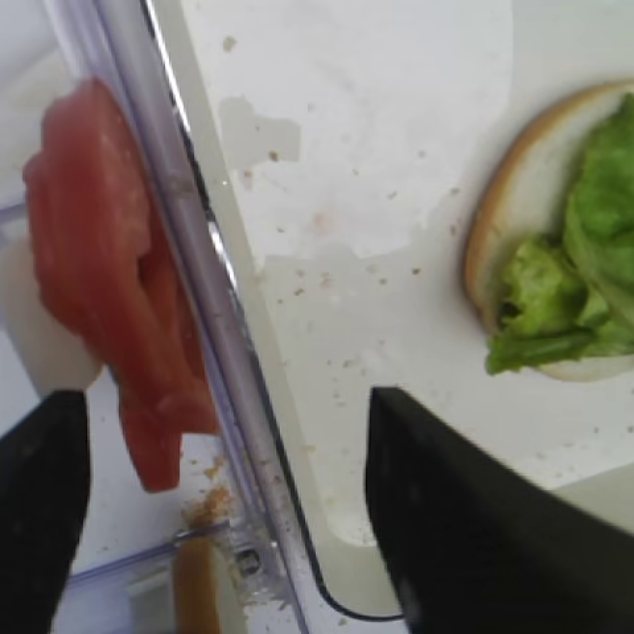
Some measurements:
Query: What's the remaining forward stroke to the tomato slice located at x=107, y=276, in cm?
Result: 2.0 centimetres
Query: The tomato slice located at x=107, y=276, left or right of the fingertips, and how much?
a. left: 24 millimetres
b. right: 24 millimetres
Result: a. left: 24 millimetres
